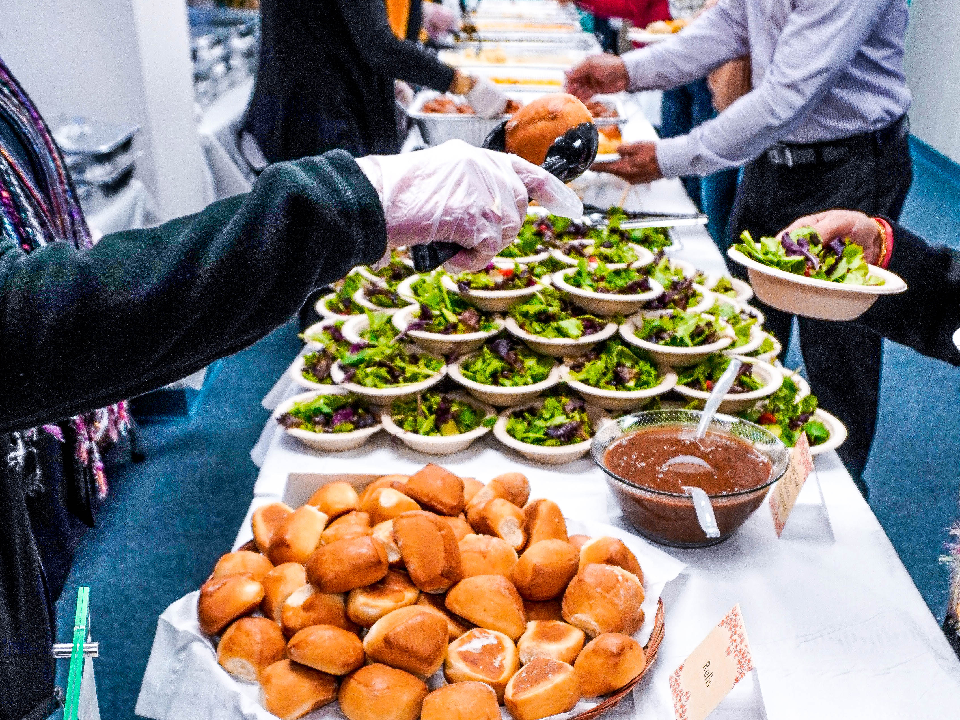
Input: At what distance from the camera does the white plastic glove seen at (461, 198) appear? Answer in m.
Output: 1.20 meters
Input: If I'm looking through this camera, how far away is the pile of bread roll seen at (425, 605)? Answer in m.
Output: 1.31 meters
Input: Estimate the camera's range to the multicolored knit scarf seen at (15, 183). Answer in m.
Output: 1.33 meters
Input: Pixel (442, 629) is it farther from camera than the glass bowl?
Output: nope
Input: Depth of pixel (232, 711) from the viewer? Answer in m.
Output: 1.27 meters
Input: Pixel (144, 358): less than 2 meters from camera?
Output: yep
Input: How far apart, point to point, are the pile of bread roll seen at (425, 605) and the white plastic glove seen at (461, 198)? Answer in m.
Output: 0.39 meters
